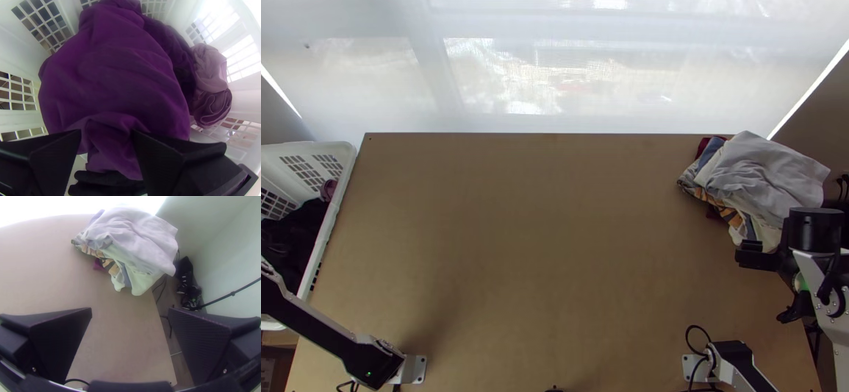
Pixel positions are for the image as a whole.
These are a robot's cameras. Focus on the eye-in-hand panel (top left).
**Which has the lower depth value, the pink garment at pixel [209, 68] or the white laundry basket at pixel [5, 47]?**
white laundry basket

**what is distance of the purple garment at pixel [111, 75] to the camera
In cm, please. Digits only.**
14.7

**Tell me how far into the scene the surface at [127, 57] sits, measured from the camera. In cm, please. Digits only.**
14.6

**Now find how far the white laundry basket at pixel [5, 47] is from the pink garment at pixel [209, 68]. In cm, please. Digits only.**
43.8

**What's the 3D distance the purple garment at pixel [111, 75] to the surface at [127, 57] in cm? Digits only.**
3.0

